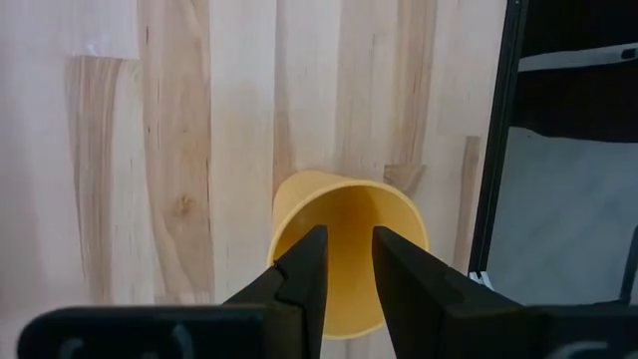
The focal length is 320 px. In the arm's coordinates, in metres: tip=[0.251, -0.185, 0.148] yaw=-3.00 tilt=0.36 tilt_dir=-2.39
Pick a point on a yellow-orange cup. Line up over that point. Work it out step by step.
Yellow-orange cup: at (346, 203)
Spot straight below the gripper: (285, 186)
Error right in the image ≈ 0.047 m
Error up in the image ≈ -0.016 m
Image right, in the arm's axes = (cos(yaw), sin(yaw)) = (cos(-3.00), sin(-3.00)) = (-0.990, -0.141)
Image up, in the arm's axes = (-sin(yaw), cos(yaw)) = (0.141, -0.990)
Move = error right * image right + error up * image up = 0.047 * (-0.990, -0.141) + (-0.016) * (0.141, -0.990) = (-0.049, 0.009) m
Target = tip + move = (0.251, -0.185) + (-0.049, 0.009) = (0.202, -0.176) m
Length of the move = sqrt((-0.049)^2 + 0.009^2) = 0.050 m
Lined up before moving (within 0.02 m)? 0.050 >= 0.02, so no
